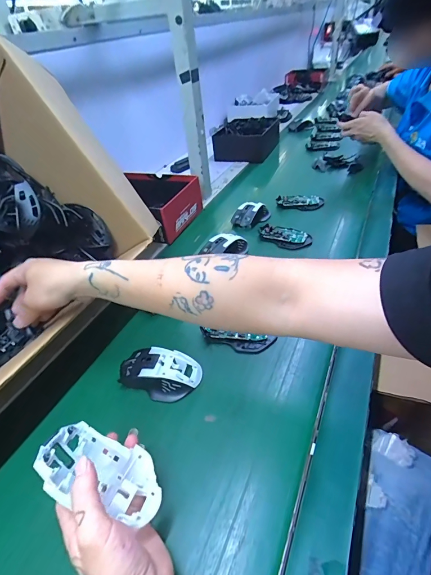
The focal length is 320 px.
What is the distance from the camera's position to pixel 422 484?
0.421 metres

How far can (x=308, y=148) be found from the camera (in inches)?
44.25

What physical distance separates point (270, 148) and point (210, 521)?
110.8 centimetres

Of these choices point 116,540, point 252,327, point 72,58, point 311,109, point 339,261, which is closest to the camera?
point 116,540

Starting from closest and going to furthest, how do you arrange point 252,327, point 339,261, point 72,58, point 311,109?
point 339,261
point 252,327
point 72,58
point 311,109

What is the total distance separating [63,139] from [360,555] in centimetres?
71.3

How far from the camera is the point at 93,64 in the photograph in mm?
868

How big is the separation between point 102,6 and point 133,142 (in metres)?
0.395

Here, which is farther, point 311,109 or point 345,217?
point 311,109

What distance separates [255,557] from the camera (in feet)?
0.993

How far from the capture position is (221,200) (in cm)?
114.8

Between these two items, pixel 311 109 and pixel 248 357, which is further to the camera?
pixel 311 109

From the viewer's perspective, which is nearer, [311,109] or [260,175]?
[260,175]

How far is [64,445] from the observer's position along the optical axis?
30.7cm

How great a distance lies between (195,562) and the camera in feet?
0.986

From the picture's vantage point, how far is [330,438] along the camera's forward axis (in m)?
0.379

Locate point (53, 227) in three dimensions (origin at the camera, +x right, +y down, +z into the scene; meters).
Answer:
(-0.277, -0.102, 0.542)

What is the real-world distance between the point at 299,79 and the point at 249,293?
207.3 cm

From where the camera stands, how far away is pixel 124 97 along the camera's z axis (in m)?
0.940

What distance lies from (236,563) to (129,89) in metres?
1.067

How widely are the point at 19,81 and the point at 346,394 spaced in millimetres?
628

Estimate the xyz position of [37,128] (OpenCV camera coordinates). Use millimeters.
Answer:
(-282, -252, 504)

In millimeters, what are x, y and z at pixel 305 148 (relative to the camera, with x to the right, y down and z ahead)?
(319, -494, 1132)
